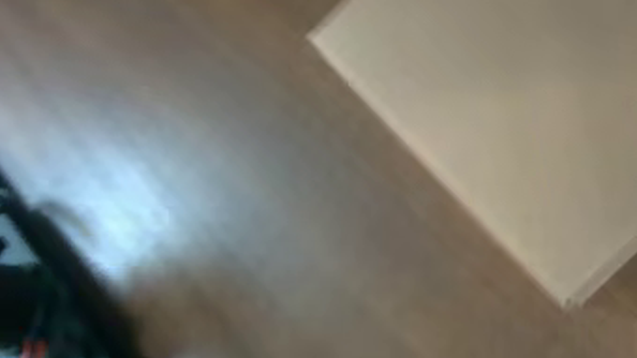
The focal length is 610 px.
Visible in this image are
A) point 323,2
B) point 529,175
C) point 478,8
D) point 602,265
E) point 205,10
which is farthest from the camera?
point 205,10

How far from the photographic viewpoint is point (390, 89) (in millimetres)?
311

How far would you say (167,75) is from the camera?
0.52 metres

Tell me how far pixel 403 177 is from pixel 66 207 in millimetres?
296

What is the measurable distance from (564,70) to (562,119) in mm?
24

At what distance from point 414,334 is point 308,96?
190 millimetres

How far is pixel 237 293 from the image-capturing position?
1.452ft

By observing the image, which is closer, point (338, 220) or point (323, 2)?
point (338, 220)

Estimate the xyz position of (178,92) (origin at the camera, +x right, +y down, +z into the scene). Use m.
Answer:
(-0.111, -0.070, 0.514)

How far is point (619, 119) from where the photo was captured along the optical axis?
0.25 meters

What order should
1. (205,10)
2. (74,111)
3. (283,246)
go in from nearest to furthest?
1. (283,246)
2. (205,10)
3. (74,111)

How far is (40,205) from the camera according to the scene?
21.71 inches

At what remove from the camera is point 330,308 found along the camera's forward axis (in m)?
0.41

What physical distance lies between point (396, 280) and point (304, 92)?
6.21 inches

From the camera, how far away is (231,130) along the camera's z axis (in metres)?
0.48

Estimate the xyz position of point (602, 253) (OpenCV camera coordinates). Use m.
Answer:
(0.121, 0.032, 0.245)

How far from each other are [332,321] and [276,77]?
0.19m

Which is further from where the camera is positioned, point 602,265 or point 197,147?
point 197,147

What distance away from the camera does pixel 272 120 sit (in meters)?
0.47

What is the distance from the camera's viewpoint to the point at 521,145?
0.27 m

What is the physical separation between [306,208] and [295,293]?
0.193ft

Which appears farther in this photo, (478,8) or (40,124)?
(40,124)

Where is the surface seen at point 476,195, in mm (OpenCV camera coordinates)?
(74, 8, 277)
